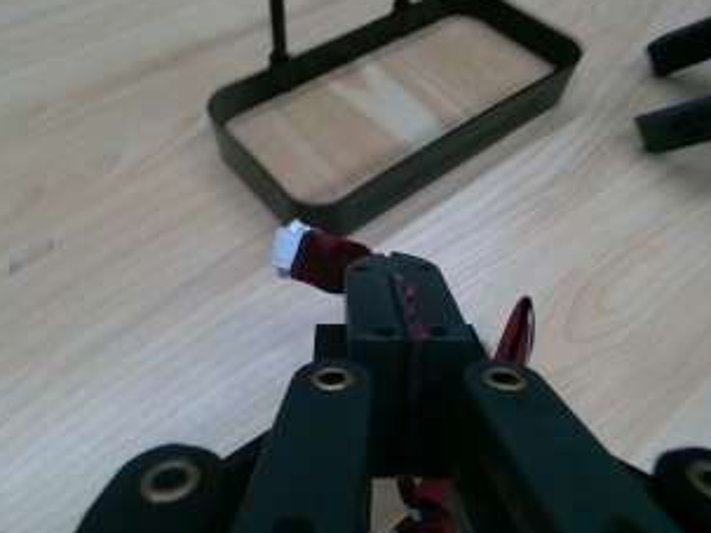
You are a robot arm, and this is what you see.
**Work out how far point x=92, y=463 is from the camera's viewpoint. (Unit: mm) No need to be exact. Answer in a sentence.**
As far as I can tell, point x=92, y=463 is 183 millimeters from the camera.

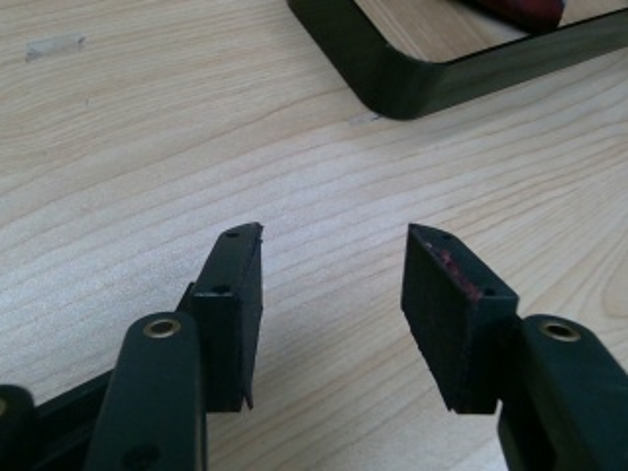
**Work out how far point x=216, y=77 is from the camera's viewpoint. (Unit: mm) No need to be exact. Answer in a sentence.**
As far as I can tell, point x=216, y=77 is 169 millimeters from the camera.

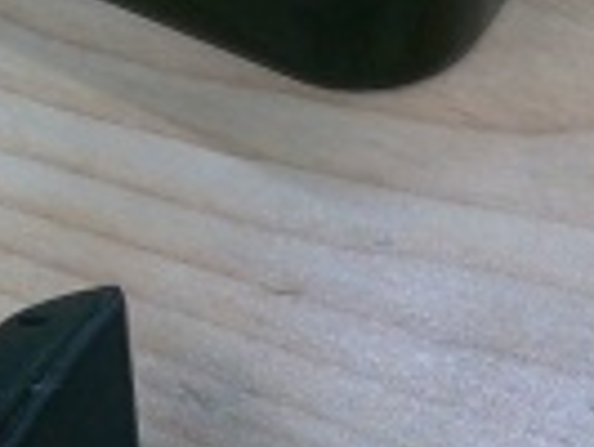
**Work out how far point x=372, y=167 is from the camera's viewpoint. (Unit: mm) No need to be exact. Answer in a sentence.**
As far as I can tell, point x=372, y=167 is 122 millimeters from the camera.

